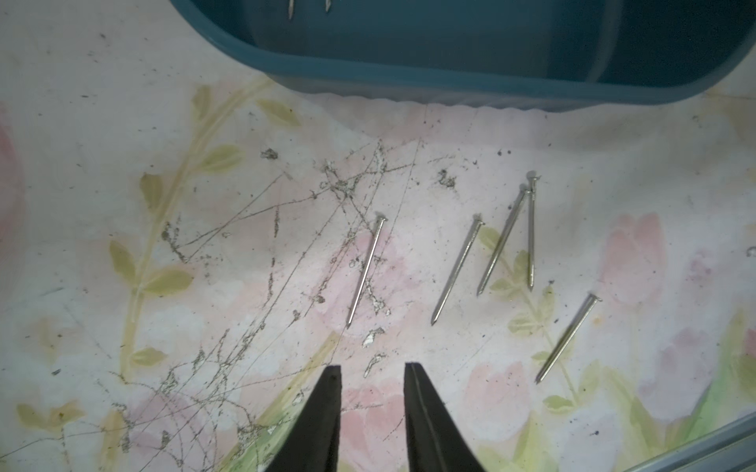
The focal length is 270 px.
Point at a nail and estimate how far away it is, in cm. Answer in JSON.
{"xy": [592, 299], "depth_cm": 19.3}
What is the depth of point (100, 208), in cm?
15.7
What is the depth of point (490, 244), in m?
0.181
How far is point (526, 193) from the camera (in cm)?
17.5
